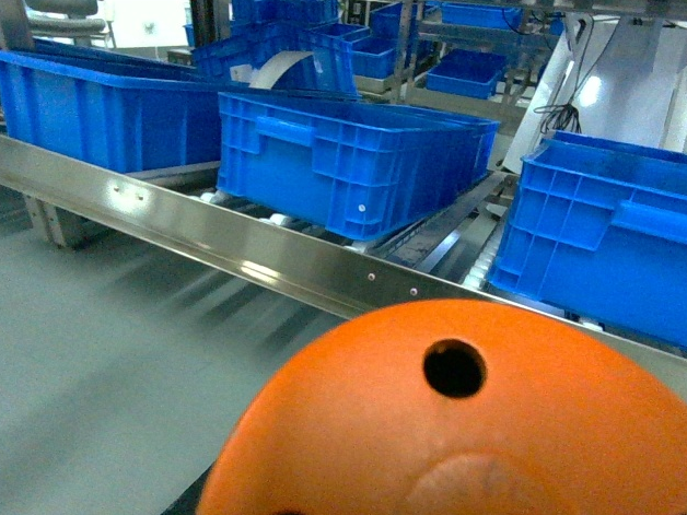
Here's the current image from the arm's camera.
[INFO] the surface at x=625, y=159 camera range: 81 cm
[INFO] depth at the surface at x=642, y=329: 50 cm
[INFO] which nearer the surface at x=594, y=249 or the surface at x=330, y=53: the surface at x=594, y=249
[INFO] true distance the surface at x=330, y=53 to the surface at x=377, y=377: 141 cm
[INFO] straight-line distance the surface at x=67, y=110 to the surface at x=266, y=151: 36 cm
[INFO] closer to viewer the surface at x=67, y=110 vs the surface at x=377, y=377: the surface at x=377, y=377
